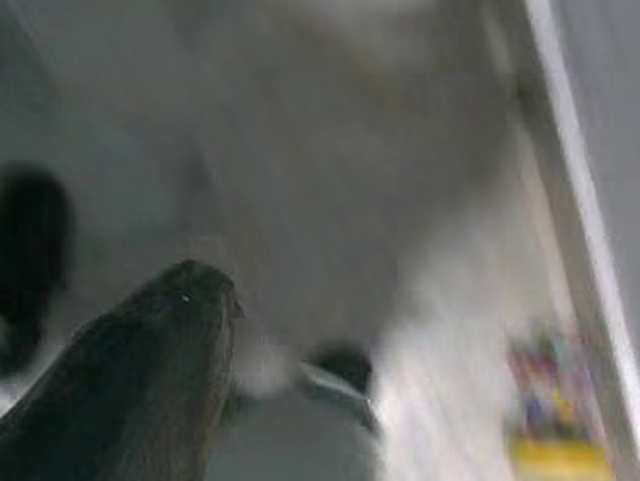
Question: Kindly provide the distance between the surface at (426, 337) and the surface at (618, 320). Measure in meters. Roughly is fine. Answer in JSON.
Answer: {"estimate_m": 0.17}

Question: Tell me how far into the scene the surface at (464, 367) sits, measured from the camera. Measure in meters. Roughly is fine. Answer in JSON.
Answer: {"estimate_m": 0.60}

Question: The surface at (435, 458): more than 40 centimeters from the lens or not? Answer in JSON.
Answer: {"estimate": true}

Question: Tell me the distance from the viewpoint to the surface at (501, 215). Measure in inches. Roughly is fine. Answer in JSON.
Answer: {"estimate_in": 24}

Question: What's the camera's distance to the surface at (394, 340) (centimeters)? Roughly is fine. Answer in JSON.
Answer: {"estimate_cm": 61}

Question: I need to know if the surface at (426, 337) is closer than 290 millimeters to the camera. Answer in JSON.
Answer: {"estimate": false}

